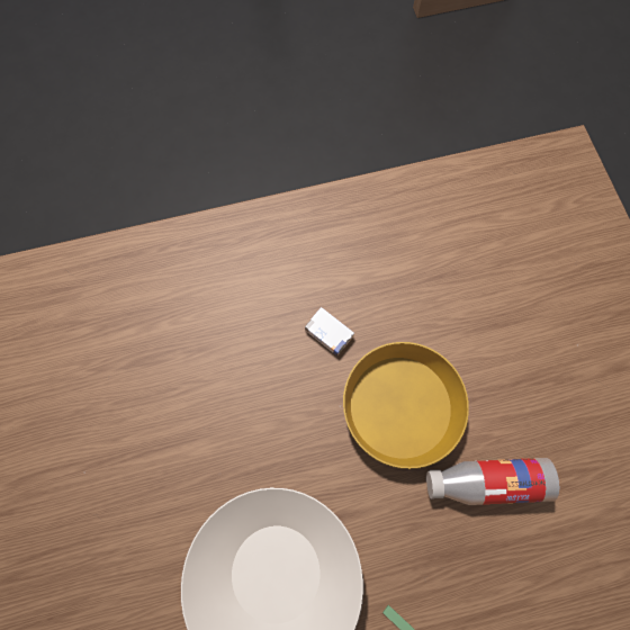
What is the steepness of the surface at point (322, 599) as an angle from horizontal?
approx. 50 degrees
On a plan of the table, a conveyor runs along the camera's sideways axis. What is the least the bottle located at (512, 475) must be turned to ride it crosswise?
approx. 88 degrees
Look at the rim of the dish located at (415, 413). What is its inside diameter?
approx. 14.3cm
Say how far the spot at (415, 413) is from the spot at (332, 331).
approx. 14.4cm
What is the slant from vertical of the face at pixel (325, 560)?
approx. 40 degrees
